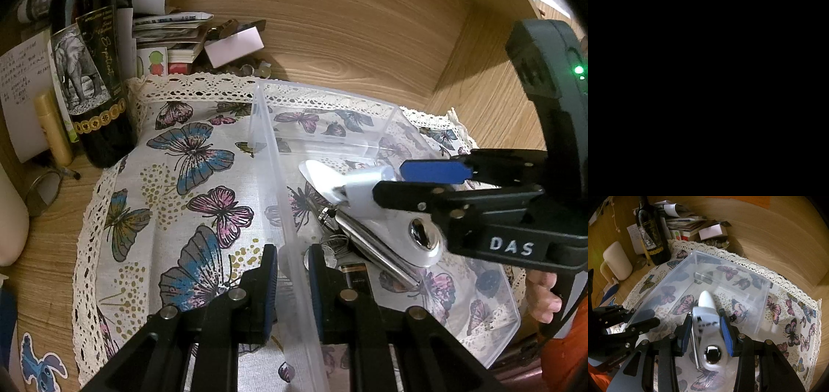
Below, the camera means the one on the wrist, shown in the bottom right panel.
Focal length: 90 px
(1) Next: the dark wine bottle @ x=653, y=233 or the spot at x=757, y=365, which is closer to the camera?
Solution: The spot at x=757, y=365.
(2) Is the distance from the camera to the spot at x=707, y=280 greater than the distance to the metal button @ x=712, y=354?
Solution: Yes.
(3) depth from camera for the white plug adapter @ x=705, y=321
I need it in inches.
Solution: About 5.3 in.
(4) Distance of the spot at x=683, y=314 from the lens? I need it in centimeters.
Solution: About 18.4 cm.
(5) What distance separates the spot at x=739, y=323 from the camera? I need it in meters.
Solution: About 0.172 m.
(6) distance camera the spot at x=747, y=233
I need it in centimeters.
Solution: About 23.1 cm.
